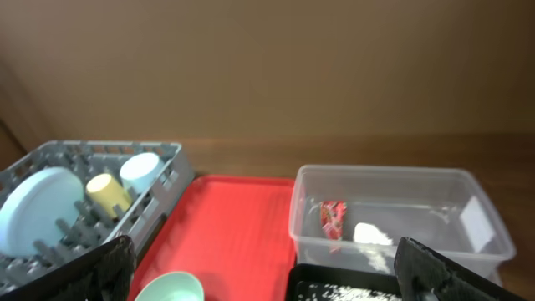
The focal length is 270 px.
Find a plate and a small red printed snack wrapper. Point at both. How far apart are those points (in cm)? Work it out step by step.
Plate: at (39, 201), depth: about 50.3 cm
Small red printed snack wrapper: at (333, 207), depth: about 58.0 cm
Offset in the image plane: about 56.8 cm
Depth offset = 58.0 - 50.3 = 7.7 cm
Straight-line distance = sqrt(offset in the image plane^2 + depth offset^2) = sqrt(56.8^2 + 7.7^2) = 57.3 cm
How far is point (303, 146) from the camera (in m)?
0.793
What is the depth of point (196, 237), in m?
0.578
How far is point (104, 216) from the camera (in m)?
0.598
